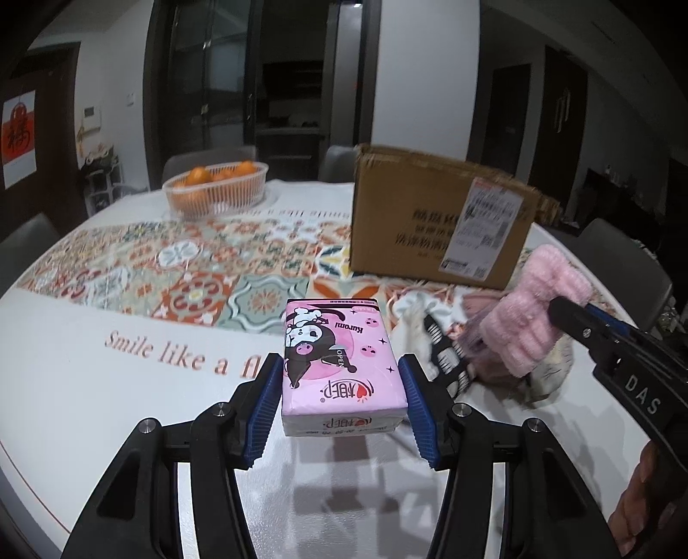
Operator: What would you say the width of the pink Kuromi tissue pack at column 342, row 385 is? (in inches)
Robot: Around 1.9 inches across.
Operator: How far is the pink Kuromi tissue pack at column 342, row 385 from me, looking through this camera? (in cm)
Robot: The camera is 10.0 centimeters from the pink Kuromi tissue pack at column 342, row 385.
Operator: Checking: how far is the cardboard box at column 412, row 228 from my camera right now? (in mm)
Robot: It's about 294 millimeters away.
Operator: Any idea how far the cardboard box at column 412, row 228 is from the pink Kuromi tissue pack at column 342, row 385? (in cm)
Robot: I get 23.9 centimeters.
